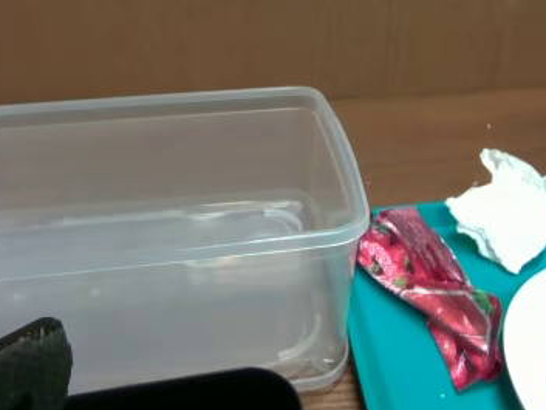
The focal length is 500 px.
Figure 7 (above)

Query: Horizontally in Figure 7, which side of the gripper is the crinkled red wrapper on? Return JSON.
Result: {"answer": "right"}
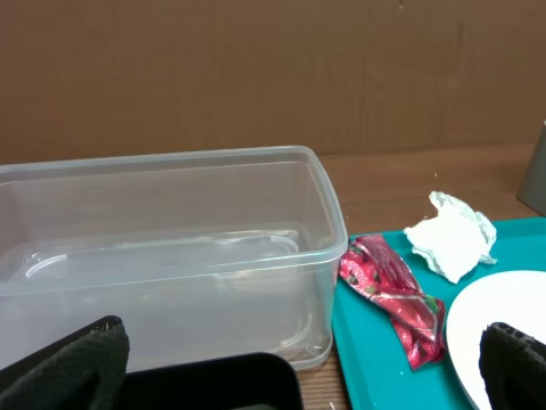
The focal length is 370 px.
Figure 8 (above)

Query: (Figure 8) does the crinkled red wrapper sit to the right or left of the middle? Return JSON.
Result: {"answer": "right"}
